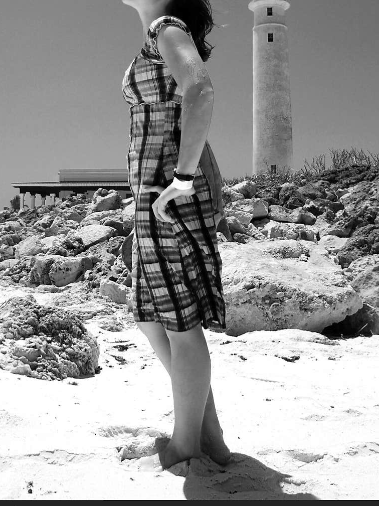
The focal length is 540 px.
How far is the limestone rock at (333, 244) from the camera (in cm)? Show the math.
Endpoints: (318, 241), (347, 241)
Actual size ~ 34.0 cm
Size in pixels = 347 - 318 = 29 px
Depth = focal length * actual size / size in pixels = 540 * 34.0 / 29 = 633.1 cm
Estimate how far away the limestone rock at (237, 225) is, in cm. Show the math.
Endpoints: (227, 218), (249, 234)
Actual size ~ 33.0 cm
Size in pixels = sqrt((249 - 227)**2 + (234 - 218)**2) = 27 px
Depth = focal length * actual size / size in pixels = 540 * 33.0 / 27 = 660.0 cm
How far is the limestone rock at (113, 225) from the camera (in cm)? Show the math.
Endpoints: (104, 220), (123, 234)
Actual size ~ 30.9 cm
Size in pixels = sqrt((123 - 104)**2 + (234 - 220)**2) = 24 px
Depth = focal length * actual size / size in pixels = 540 * 30.9 / 24 = 695.2 cm
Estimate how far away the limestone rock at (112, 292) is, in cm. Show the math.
Endpoints: (99, 286), (129, 297)
Actual size ~ 28.8 cm
Size in pixels = sqrt((129 - 99)**2 + (297 - 286)**2) = 32 px
Depth = focal length * actual size / size in pixels = 540 * 28.8 / 32 = 486.0 cm
